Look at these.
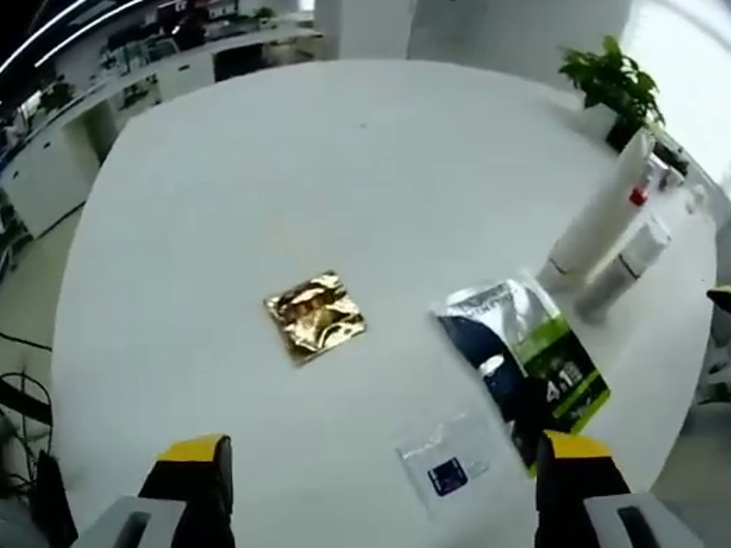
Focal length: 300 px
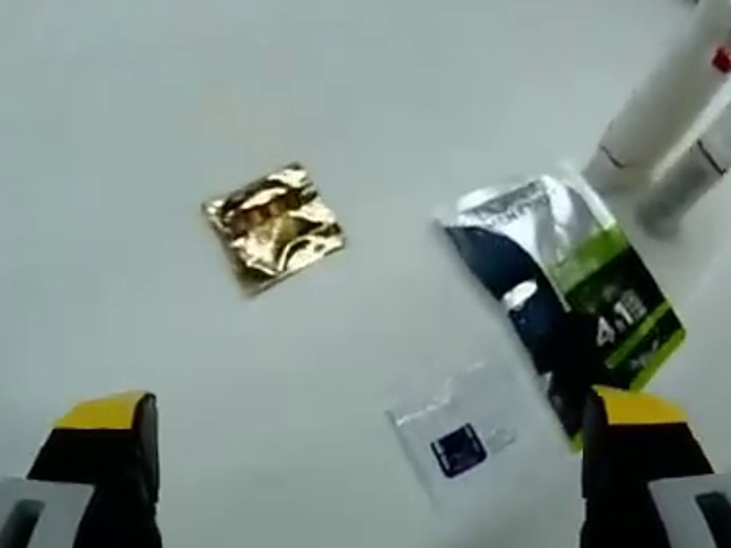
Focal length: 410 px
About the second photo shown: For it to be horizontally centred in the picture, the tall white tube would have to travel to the left.
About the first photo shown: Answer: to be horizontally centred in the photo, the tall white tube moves left.
